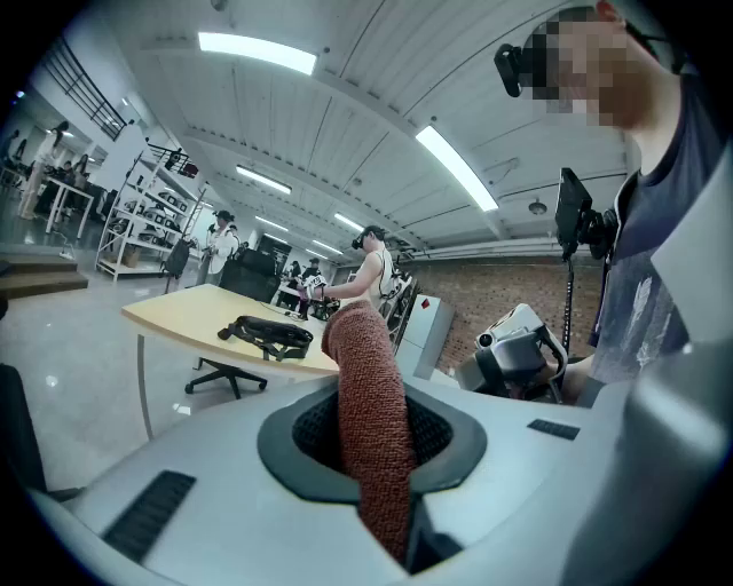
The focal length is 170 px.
(1) depth check: the surface at [431, 358] beyond the surface at [418, 172]? (Y/N)
Solution: Y
(2) Find the distance between the surface at [403, 181] and the camera. Answer in meters.
Solution: Close to 2.32 metres.
(3) Figure out whether the surface at [393, 411] or the surface at [337, 155] is nearer the camera.
Solution: The surface at [393, 411] is nearer the lens.
(4) depth of the surface at [378, 140]
Answer in meters.
Solution: Around 1.74 metres.
